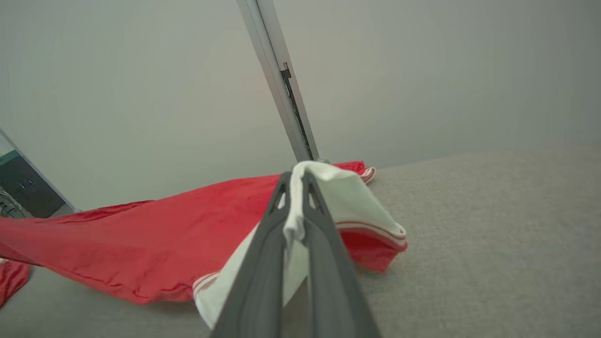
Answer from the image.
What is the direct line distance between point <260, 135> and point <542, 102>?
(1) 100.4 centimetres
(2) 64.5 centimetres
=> 2
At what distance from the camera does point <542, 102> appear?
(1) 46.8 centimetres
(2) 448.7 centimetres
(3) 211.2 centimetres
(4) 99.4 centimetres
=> 1
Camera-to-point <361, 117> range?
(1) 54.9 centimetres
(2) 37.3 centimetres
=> 1
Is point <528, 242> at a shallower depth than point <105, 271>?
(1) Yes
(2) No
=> 1
